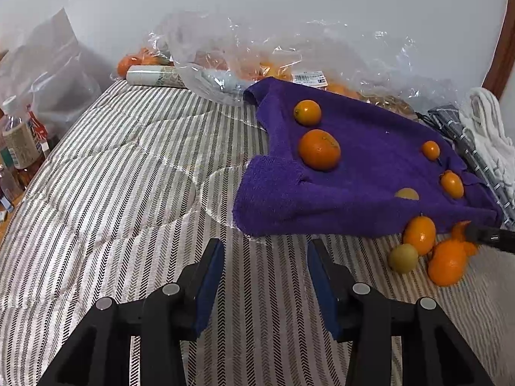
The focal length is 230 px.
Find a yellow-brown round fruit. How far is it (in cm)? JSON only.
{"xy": [308, 114], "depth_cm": 26.6}
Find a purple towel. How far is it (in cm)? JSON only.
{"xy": [283, 196], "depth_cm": 14.6}
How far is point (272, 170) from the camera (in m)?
0.149
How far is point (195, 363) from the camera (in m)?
0.092
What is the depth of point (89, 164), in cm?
17.0
